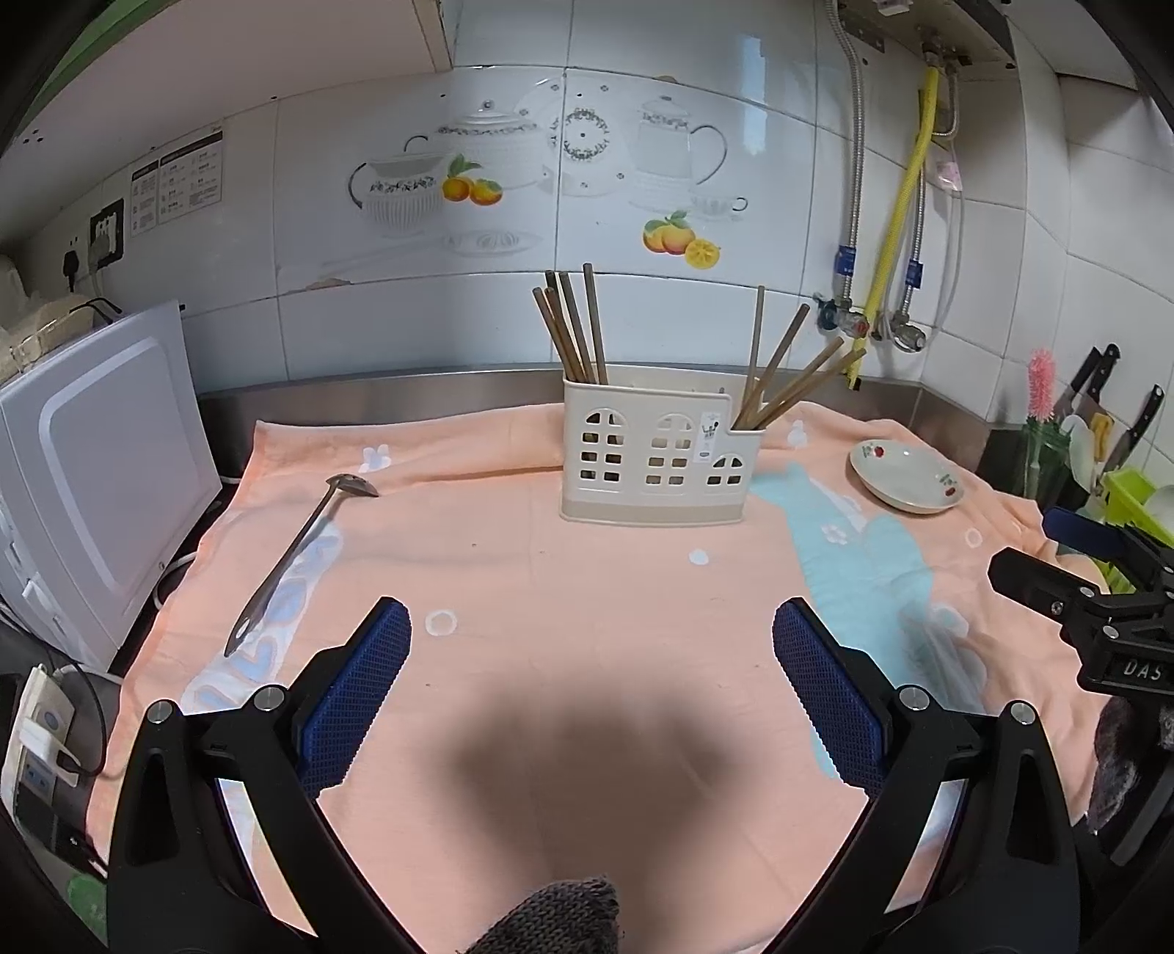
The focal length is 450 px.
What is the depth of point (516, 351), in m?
0.509
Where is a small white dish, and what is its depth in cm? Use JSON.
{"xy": [910, 478], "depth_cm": 54.6}
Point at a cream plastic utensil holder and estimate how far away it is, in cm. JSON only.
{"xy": [654, 452], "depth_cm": 41.0}
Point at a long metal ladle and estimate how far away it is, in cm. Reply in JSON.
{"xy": [344, 481], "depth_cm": 41.5}
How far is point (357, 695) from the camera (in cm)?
7.7
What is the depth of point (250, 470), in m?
0.448
